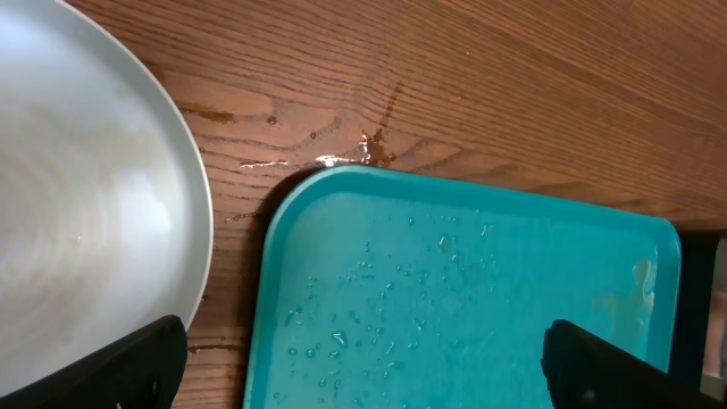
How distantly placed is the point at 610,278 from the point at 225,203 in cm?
34.2

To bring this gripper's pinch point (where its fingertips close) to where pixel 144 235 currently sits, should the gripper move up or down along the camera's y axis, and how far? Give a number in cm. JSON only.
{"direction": "up", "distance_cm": 2.0}

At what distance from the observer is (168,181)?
0.164 m

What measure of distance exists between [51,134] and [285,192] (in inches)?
4.04

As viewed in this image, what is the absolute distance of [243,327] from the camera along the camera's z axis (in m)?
0.197

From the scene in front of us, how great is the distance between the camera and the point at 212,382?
0.191 m

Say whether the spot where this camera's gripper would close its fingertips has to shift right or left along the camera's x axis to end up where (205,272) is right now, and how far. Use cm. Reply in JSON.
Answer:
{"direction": "left", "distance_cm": 7.0}

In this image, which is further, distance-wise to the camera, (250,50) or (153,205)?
(250,50)

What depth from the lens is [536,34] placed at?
0.283 meters

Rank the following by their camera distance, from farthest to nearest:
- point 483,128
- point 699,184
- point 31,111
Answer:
point 699,184, point 483,128, point 31,111

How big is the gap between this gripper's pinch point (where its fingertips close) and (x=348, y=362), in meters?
0.142

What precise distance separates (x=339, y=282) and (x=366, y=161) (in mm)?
74

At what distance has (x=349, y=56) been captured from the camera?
21.5cm

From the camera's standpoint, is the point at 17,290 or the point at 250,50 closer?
the point at 17,290

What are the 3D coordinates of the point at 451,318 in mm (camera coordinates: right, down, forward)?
(60, 79, 257)

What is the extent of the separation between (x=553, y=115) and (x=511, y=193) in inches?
3.37

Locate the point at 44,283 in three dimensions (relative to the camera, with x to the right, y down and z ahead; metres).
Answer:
(-0.134, 0.033, 0.153)

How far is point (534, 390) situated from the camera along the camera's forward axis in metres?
0.299

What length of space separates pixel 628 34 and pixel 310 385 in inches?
15.71

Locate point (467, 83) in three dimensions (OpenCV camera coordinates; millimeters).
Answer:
(71, -85, 255)

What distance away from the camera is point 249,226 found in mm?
195

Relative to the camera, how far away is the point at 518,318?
0.943ft

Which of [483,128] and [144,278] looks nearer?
[144,278]

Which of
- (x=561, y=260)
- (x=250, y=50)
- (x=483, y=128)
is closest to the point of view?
(x=250, y=50)

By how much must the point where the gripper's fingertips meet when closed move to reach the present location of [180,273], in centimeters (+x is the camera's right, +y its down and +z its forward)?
(-8.3, -0.3, 7.2)

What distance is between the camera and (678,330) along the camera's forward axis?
0.359m

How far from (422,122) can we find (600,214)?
0.193 metres
